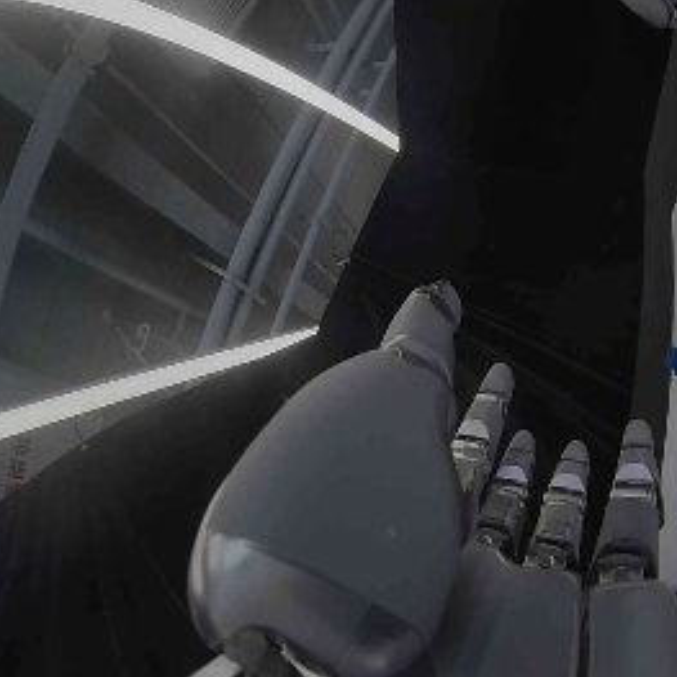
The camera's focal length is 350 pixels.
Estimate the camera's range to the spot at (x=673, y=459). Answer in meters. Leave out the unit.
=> 0.15
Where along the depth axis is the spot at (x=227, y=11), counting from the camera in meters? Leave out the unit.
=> 2.23
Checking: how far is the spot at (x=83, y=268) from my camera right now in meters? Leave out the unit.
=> 2.13
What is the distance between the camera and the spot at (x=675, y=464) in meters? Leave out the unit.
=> 0.15
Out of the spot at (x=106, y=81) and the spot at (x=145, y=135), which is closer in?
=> spot at (x=106, y=81)
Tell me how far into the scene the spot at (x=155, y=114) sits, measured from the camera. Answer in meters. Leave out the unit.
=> 2.06
